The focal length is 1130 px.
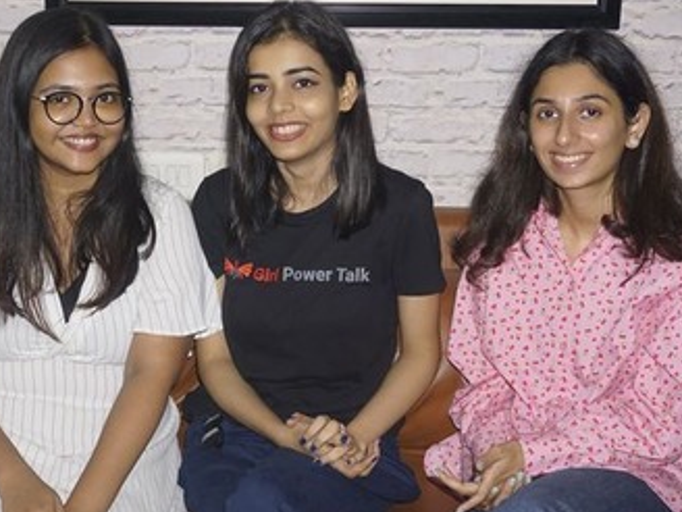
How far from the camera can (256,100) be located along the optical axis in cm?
195

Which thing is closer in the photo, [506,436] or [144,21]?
[506,436]

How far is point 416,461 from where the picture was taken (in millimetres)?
2281

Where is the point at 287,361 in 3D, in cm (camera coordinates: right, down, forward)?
(-9, 19, 202)

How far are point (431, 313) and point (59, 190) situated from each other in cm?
69

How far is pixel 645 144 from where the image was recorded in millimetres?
2014

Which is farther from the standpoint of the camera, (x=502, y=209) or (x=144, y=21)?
(x=144, y=21)

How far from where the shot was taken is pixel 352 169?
78.4 inches

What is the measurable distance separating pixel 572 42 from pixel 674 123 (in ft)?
2.27

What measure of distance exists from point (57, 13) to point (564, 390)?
1.06 metres

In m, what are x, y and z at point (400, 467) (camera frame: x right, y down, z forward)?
(0.10, 0.37, 2.02)

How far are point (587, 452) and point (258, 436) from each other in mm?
561

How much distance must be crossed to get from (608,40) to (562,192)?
271 mm

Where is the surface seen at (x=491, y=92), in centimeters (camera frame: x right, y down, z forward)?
(34, -36, 258)

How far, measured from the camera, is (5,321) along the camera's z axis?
186 centimetres

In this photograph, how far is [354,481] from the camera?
190 centimetres

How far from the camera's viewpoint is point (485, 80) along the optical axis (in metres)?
2.57

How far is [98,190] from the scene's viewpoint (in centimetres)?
194

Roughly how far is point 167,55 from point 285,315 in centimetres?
85

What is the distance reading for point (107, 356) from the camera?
1.92m
